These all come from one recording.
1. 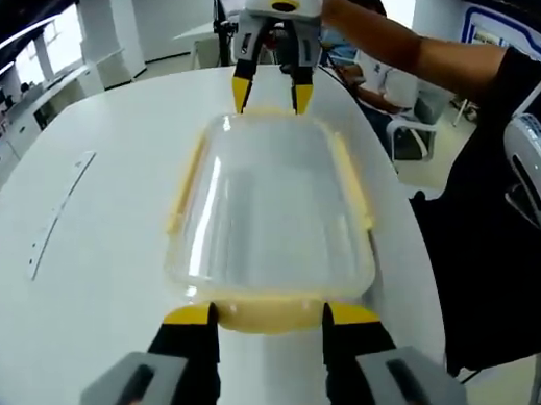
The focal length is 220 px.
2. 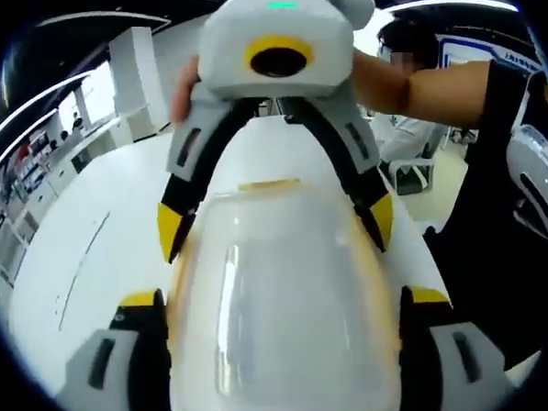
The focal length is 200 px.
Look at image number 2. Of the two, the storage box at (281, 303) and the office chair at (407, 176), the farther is the office chair.
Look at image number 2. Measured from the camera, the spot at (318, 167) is 14 inches away.
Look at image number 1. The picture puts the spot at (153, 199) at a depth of 11 inches.
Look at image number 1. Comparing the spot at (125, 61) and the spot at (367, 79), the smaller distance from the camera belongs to the spot at (367, 79).
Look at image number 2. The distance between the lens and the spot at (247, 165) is 15 inches.
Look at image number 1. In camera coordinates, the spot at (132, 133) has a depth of 15 inches.
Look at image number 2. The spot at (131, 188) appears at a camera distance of 15 inches.
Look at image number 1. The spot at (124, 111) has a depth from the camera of 18 inches.
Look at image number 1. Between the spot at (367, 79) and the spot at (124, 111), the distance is 40 inches.
